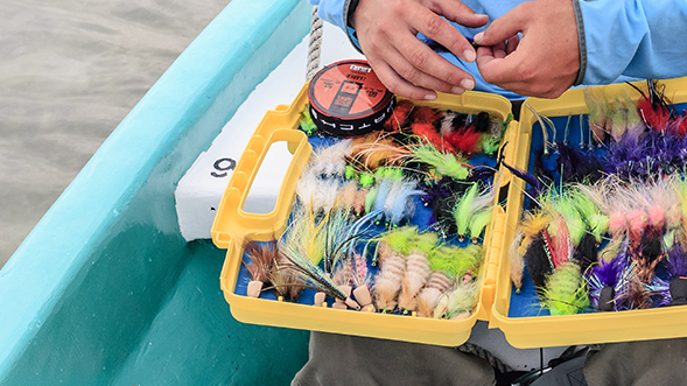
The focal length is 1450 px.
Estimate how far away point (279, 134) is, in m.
1.175
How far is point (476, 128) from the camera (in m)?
1.192
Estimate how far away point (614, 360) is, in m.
1.072
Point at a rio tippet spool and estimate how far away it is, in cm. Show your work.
Location: (349, 99)
Endpoints: (308, 93), (394, 105)
Size in pixels = sqrt((394 - 308)**2 + (105 - 93)**2) = 87 px
True size ~ 7.0 cm
Distance = focal length * true size / size in pixels = 1450 * 7.0 / 87 = 116.7 cm
